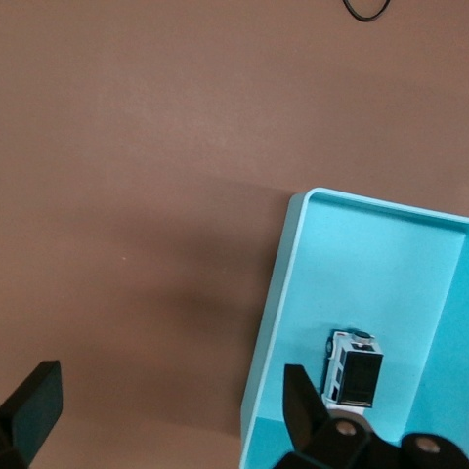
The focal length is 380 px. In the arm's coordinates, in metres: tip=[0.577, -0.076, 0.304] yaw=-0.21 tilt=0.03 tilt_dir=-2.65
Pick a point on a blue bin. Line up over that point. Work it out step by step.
Blue bin: at (416, 277)
Spot straight below the gripper: (194, 251)
Offset right in the image ≈ 0.277 m
Offset up in the image ≈ -0.035 m
Image right, in the arm's axes = (cos(yaw), sin(yaw)) = (cos(-0.21), sin(-0.21)) = (0.978, -0.208)
Image up, in the arm's axes = (-sin(yaw), cos(yaw)) = (0.208, 0.978)
Move = offset right × image right + offset up × image up = 0.277 × (0.978, -0.208) + (-0.035) × (0.208, 0.978) = (0.264, -0.092) m
New position = tip + move = (0.577, -0.076) + (0.264, -0.092) = (0.841, -0.168) m
Length of the move = √(0.264² + (-0.092)²) = 0.280 m
Lined up before the move (within 0.02 m)? 0.280 ≥ 0.02, so no
